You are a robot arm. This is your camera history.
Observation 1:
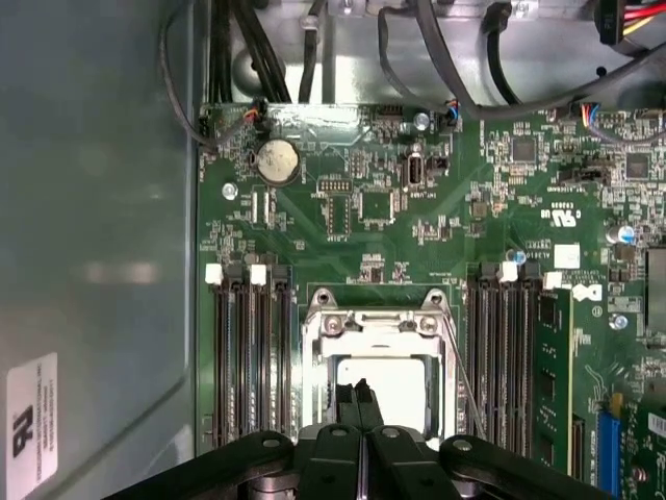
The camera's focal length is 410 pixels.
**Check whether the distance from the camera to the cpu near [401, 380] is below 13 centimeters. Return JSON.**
{"value": false}

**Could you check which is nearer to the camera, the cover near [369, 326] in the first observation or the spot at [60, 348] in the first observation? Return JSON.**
{"value": "spot at [60, 348] in the first observation"}

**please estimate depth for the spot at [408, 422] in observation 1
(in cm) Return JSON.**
{"value_cm": 19.5}

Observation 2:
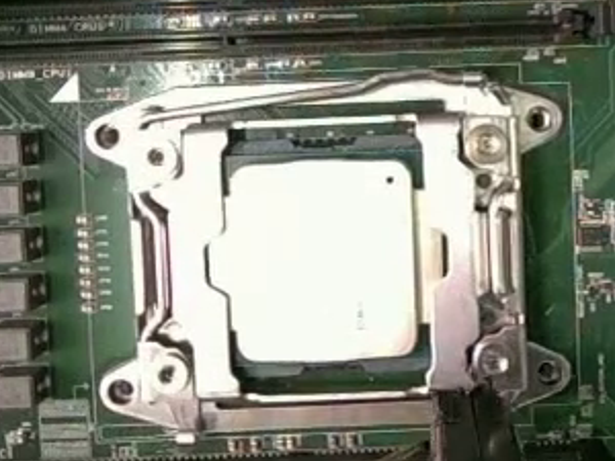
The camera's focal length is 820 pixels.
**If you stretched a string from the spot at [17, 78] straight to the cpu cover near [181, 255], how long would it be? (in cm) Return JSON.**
{"value_cm": 5.3}

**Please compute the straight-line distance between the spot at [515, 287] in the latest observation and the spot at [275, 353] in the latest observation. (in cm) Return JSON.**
{"value_cm": 5.3}

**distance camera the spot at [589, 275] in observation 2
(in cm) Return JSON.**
{"value_cm": 17.4}

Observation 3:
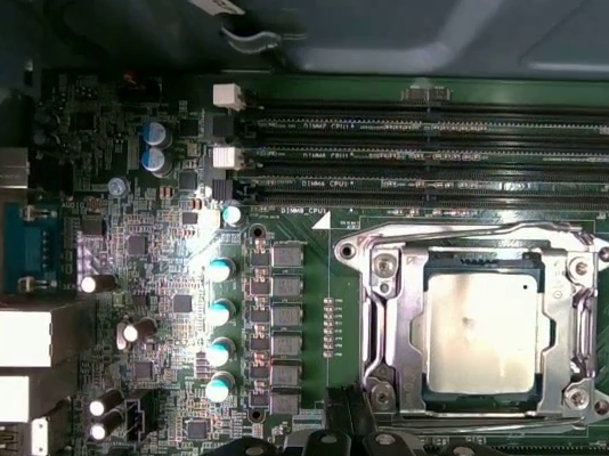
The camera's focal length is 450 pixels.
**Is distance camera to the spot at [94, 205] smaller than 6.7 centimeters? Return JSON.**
{"value": false}

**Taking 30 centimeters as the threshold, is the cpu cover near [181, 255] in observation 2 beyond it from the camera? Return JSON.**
{"value": false}

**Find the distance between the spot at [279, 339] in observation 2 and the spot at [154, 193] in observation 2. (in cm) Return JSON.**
{"value_cm": 4.1}

